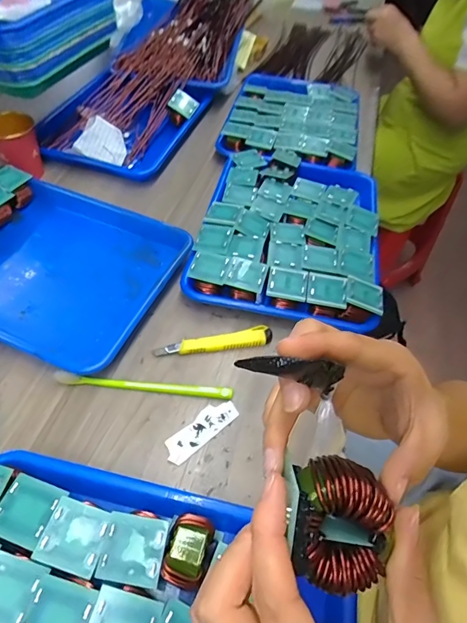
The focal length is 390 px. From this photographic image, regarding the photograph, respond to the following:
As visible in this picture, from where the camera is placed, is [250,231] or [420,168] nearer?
[250,231]

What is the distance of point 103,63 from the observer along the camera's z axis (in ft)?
2.758

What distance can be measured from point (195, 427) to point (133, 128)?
0.619m

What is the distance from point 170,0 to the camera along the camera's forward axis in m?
1.065

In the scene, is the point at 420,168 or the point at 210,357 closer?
the point at 210,357

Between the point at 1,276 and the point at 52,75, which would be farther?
the point at 52,75

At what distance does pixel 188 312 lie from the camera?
0.493 metres

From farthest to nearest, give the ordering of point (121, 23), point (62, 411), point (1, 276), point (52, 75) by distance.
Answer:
point (121, 23), point (52, 75), point (1, 276), point (62, 411)

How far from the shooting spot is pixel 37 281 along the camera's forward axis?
51.0cm

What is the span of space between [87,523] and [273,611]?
224 millimetres

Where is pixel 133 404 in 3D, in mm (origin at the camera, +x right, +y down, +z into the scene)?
(-108, 100, 413)

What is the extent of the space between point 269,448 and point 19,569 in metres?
0.238

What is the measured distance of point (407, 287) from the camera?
1.600 metres

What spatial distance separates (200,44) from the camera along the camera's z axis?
36.30 inches

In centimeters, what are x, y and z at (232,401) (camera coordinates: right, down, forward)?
(-0.2, 9.7, 41.6)

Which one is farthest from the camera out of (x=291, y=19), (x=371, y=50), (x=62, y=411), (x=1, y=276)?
(x=291, y=19)

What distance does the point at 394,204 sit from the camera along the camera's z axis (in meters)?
1.143

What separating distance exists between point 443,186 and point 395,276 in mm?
435

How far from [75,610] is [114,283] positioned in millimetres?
352

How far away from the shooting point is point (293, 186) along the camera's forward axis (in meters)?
0.598

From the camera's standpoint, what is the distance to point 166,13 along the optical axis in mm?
1073

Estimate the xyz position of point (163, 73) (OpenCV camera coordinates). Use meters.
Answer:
(-0.149, -0.506, 0.825)

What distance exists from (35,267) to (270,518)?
495 millimetres
